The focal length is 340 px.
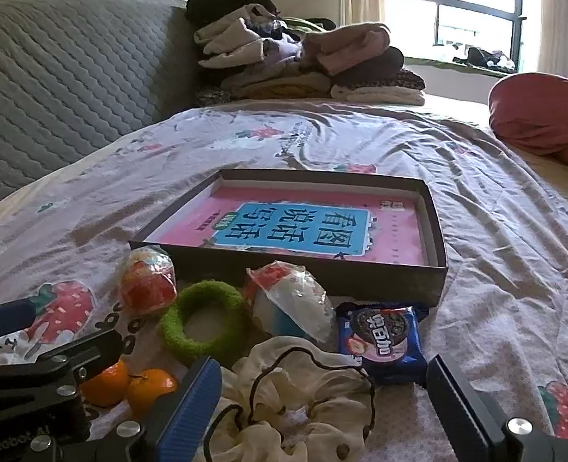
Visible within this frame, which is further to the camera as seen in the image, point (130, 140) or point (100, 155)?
point (130, 140)

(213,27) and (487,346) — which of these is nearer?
(487,346)

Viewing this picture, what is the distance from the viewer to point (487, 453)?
55mm

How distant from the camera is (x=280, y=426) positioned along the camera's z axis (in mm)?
142

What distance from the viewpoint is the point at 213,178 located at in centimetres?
48.7

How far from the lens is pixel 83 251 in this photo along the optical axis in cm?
36.8

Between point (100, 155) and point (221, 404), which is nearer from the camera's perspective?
point (221, 404)

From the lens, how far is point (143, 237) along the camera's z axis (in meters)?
0.340

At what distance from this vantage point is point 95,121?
2.901 feet

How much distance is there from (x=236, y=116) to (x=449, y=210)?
27.84 inches

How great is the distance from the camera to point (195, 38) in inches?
53.55

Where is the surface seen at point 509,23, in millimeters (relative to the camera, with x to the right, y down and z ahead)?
(2208, -2288, 2409)

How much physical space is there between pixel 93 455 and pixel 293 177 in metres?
0.441

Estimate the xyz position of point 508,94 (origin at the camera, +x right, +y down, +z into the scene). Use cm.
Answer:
(60.8, -41.0, 73.3)

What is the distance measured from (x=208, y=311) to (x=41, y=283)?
0.741 feet

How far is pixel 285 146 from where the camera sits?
0.662m

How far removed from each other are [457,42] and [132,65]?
3.149 metres

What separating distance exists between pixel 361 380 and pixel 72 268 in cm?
33.8

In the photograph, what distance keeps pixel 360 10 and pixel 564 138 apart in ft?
7.167

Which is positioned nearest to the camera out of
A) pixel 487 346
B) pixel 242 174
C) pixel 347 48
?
pixel 487 346

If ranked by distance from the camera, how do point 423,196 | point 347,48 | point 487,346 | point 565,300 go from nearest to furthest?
point 487,346
point 565,300
point 423,196
point 347,48

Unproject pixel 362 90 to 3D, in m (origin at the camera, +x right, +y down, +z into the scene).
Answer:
(0.290, -0.559, 1.215)

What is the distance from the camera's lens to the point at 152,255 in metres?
0.262
